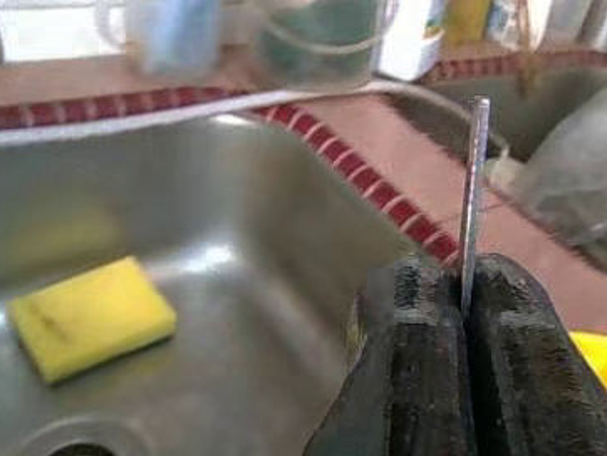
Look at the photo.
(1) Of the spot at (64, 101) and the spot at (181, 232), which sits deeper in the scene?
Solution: spot at (181, 232)
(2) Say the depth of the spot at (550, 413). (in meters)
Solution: 0.062
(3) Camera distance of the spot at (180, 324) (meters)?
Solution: 0.535
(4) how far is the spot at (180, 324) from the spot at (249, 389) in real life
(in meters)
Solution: 0.080
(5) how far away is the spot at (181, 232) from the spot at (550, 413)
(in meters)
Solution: 0.504
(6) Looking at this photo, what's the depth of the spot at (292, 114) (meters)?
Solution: 0.509
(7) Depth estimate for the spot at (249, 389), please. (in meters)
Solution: 0.496
